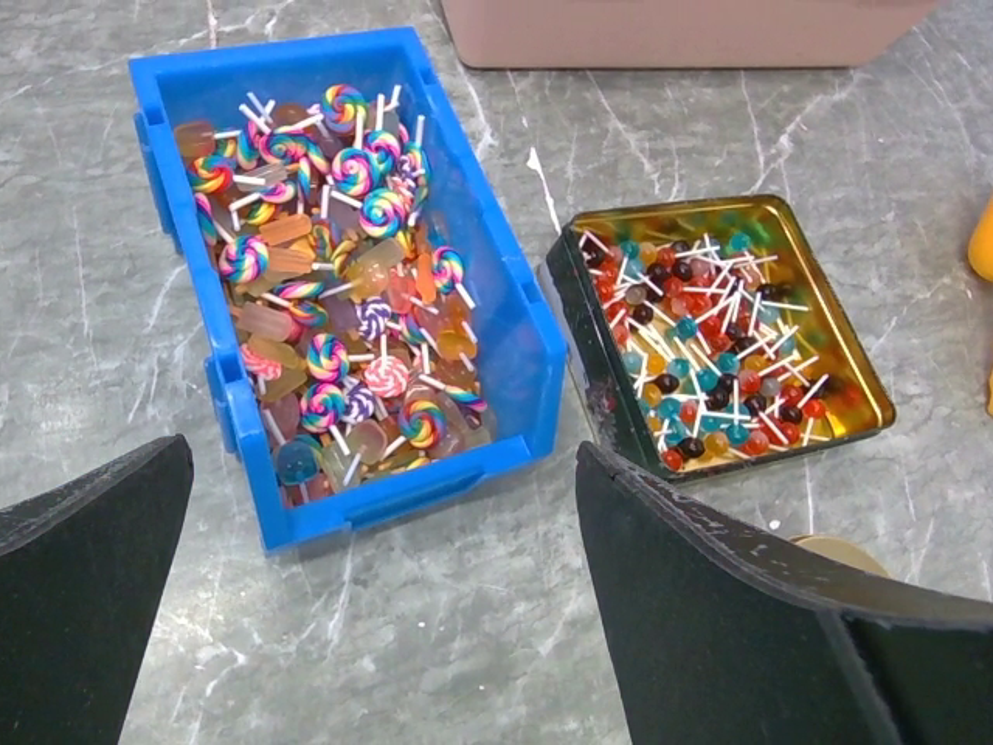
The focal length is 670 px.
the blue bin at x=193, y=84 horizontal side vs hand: Left
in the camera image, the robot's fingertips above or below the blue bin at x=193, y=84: Below
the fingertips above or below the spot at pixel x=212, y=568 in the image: Above
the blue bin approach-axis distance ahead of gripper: 9.6 inches
